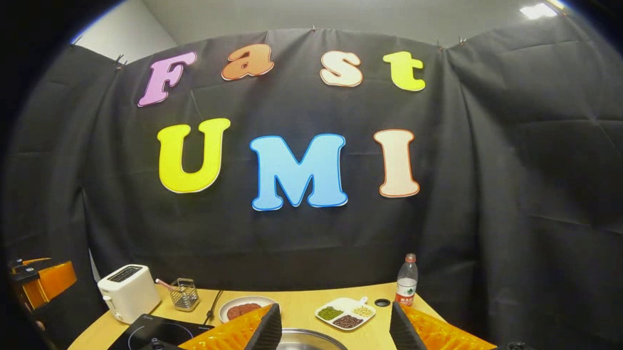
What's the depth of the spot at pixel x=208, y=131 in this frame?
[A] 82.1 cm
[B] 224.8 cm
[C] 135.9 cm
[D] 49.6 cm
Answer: A
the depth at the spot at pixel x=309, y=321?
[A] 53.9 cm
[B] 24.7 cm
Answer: A
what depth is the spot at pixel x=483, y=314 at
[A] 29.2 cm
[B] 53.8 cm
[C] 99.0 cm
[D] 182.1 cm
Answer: B
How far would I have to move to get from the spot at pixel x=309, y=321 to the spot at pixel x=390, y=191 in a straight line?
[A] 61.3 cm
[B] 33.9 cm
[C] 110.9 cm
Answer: A
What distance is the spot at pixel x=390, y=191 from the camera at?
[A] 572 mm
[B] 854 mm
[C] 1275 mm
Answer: B
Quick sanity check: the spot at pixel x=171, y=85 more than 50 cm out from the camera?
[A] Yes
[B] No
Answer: A
